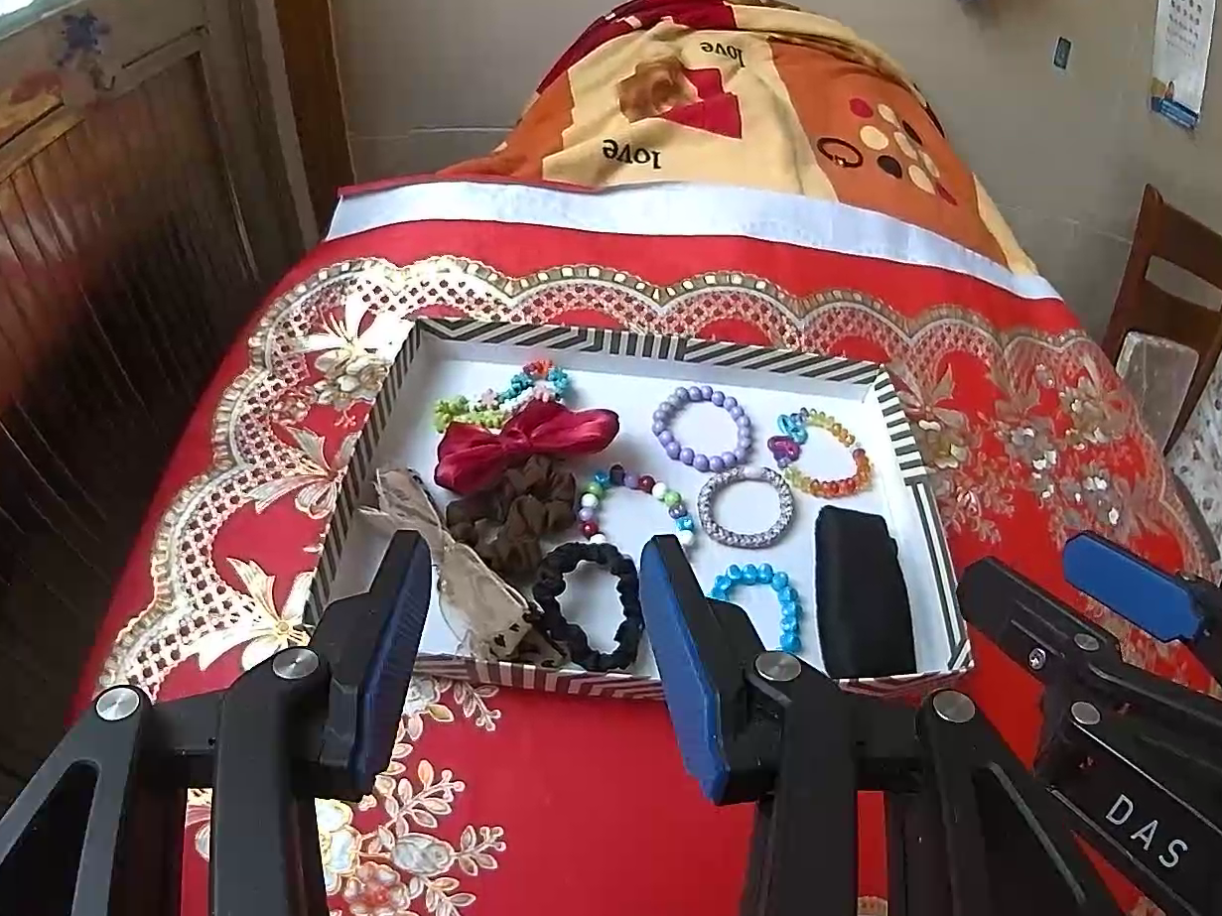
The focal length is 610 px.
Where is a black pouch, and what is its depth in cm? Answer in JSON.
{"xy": [863, 600], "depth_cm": 26.7}
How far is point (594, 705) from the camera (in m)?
0.264
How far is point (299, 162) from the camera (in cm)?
69.3
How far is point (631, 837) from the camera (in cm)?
21.8
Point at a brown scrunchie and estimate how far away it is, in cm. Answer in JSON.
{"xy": [526, 507], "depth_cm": 31.9}
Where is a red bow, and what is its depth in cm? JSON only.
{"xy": [471, 458], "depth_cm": 33.4}
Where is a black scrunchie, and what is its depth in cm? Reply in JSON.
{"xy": [581, 552], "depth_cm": 30.5}
